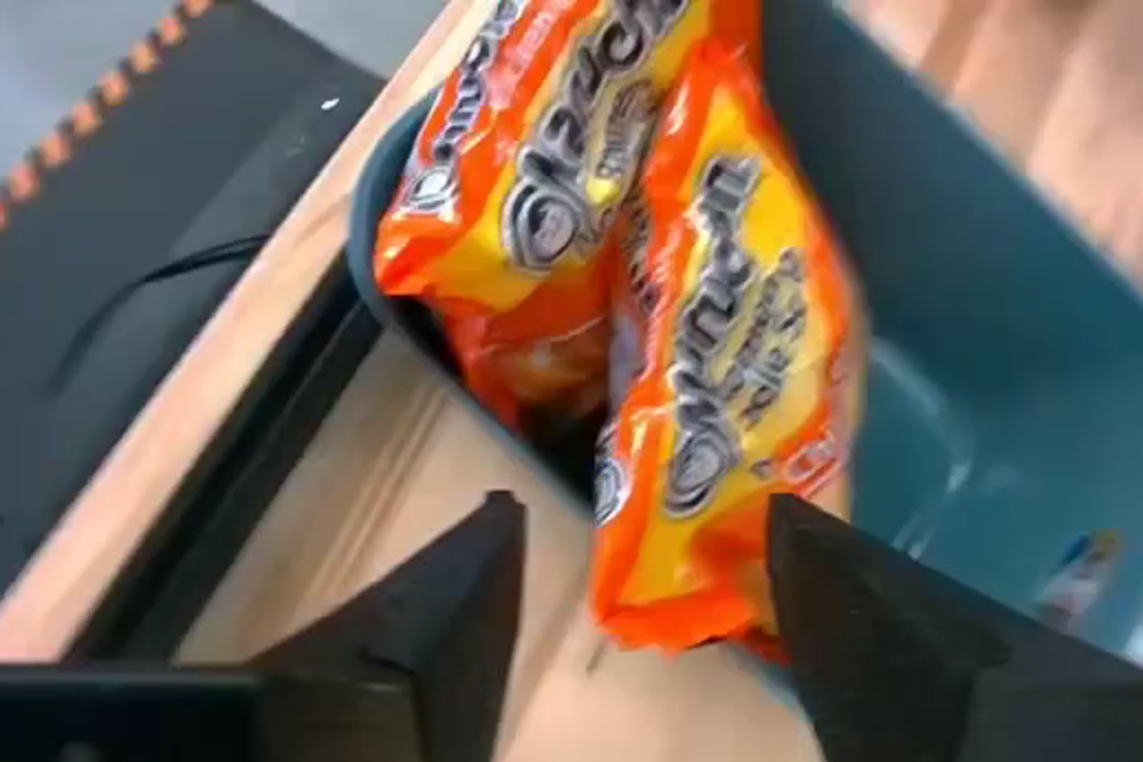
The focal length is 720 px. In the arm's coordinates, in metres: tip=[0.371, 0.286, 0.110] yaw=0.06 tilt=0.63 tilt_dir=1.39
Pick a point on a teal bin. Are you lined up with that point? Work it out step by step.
Teal bin: at (1033, 454)
Spot straight below the gripper: (624, 538)
Offset right in the image ≈ 0.149 m
Offset up in the image ≈ 0.032 m
Image right, in the arm's axes = (cos(yaw), sin(yaw)) = (cos(0.06), sin(0.06)) = (0.998, 0.060)
Image up, in the arm's axes = (-sin(yaw), cos(yaw)) = (-0.060, 0.998)
Move = offset right × image right + offset up × image up = 0.149 × (0.998, 0.060) + 0.032 × (-0.060, 0.998) = (0.147, 0.041) m
Target = tip + move = (0.371, 0.286) + (0.147, 0.041) = (0.518, 0.327) m
Distance to move = √(0.147² + 0.041²) = 0.153 m
Lined up (within 0.02 m)? 0.153 ≥ 0.02, so no
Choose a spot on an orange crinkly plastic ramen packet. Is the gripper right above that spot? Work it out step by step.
Orange crinkly plastic ramen packet: at (734, 300)
Spot straight below the gripper: (624, 538)
Offset right in the image ≈ 0.025 m
Offset up in the image ≈ 0.050 m
Image right, in the arm's axes = (cos(yaw), sin(yaw)) = (cos(0.06), sin(0.06)) = (0.998, 0.060)
Image up, in the arm's axes = (-sin(yaw), cos(yaw)) = (-0.060, 0.998)
Move = offset right × image right + offset up × image up = 0.025 × (0.998, 0.060) + 0.050 × (-0.060, 0.998) = (0.022, 0.051) m
Target = tip + move = (0.371, 0.286) + (0.022, 0.051) = (0.393, 0.337) m
Distance to move = √(0.022² + 0.051²) = 0.056 m
Lined up (within 0.02 m)? 0.056 ≥ 0.02, so no
